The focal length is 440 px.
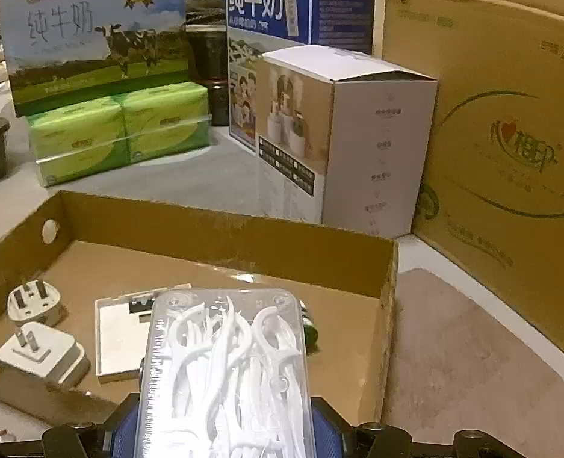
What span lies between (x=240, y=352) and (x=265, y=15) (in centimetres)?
51.9

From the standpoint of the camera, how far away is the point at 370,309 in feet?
1.272

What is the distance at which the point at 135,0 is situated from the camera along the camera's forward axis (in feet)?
1.870

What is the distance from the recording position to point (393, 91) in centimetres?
39.4

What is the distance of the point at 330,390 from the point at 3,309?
299 millimetres

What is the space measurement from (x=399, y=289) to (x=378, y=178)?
109mm

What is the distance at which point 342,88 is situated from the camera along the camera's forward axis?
36.3 cm

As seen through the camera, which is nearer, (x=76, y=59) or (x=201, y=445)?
(x=201, y=445)

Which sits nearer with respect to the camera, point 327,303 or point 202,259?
point 327,303

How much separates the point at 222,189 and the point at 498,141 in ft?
1.111

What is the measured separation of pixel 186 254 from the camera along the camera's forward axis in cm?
43.1

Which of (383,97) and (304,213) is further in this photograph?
(304,213)

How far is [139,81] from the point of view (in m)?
0.636

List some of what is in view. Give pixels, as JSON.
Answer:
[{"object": "clear floss-pick box", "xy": [227, 399]}]

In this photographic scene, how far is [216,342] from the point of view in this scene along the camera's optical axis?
0.136 meters

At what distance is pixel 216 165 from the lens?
2.082 feet

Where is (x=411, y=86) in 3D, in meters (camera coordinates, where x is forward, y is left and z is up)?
(0.401, -0.124, 0.137)

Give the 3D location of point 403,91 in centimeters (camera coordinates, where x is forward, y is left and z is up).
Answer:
(40.0, -11.5, 13.0)
